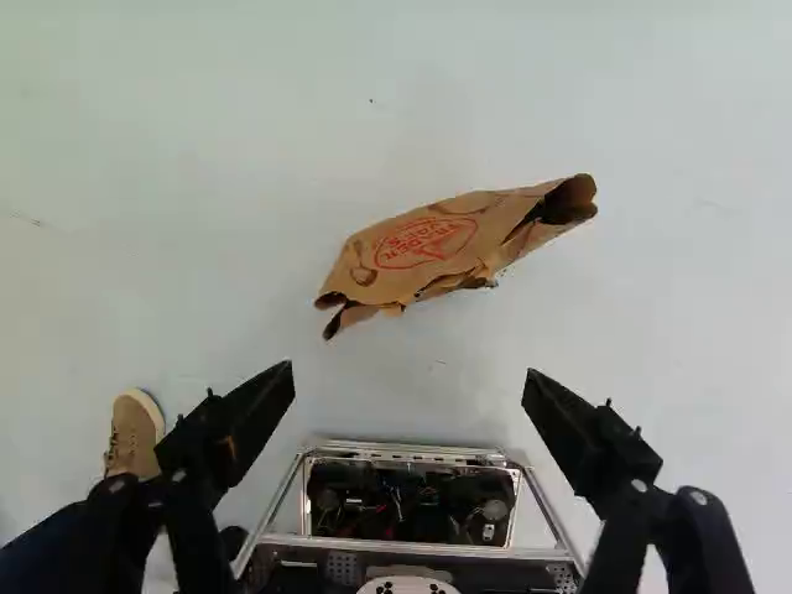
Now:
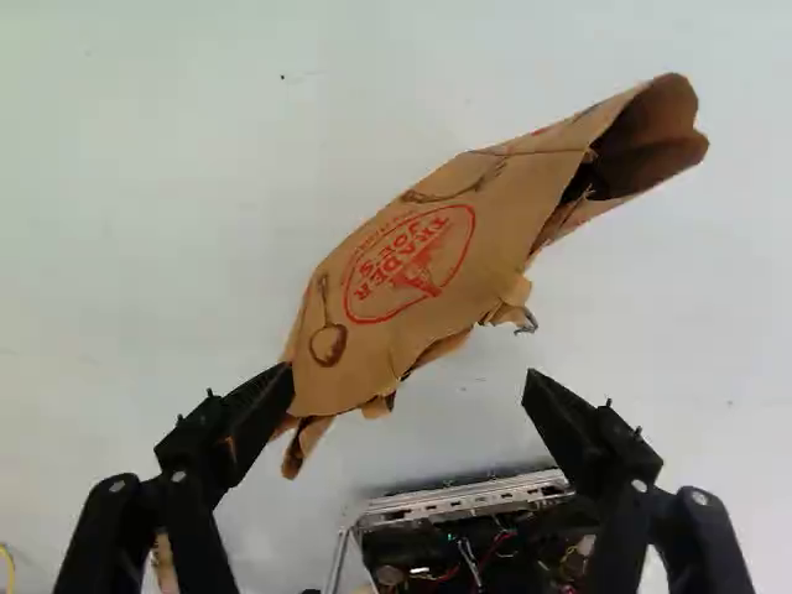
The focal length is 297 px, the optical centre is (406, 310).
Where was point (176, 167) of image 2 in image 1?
[268, 132]
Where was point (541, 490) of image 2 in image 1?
[466, 460]
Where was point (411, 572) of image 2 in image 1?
[346, 501]
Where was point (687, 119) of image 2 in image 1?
[589, 197]
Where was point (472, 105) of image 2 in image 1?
[492, 163]
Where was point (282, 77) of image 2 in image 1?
[371, 100]
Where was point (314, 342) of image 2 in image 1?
[354, 272]
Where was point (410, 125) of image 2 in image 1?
[447, 162]
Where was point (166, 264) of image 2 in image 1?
[229, 199]
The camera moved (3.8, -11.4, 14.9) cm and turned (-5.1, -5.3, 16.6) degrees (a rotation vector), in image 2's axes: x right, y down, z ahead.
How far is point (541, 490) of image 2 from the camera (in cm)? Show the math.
Match in image 1: (466, 460)
Lens distortion: small
Without the rotation = (466, 460) rotated by (5.1, 5.3, -16.6) degrees = (529, 406)
Shift in y = 406 - 490 = -84 px
Pixels from centre = 406 - 310 = 96 px
Depth = (focal length * move down - pixels from centre * move ahead) / shift = (297 * (-11.4) - 96 * 14.9) / (-84) = (-3385.8 - 1430.4) / (-84) = -4816.2 / (-84) = 57.3 cm
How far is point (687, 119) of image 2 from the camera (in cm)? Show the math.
Match in image 1: (589, 197)
Lens distortion: too large to triangulate
Depth ~ 15.3 cm
